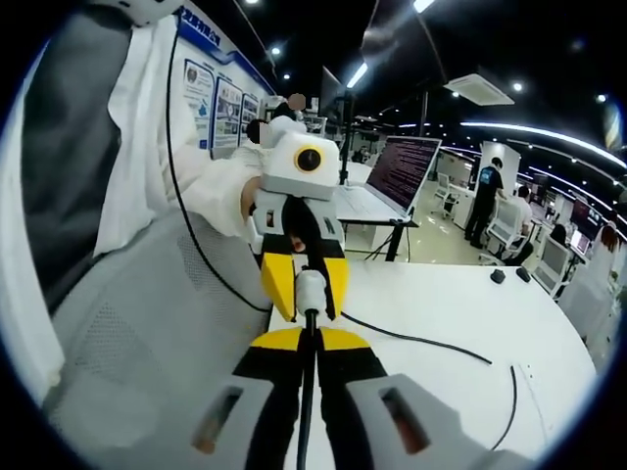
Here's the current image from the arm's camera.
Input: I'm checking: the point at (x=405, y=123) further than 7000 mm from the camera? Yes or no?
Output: no
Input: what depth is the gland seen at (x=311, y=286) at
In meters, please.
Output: That's 0.132 m.
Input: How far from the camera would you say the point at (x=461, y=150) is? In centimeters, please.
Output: 450.8 cm.
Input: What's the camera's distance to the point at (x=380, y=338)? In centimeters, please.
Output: 35.1 cm, roughly.
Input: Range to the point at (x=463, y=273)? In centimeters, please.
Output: Somewhere near 58.0 cm.
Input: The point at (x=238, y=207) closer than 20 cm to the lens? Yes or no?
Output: no
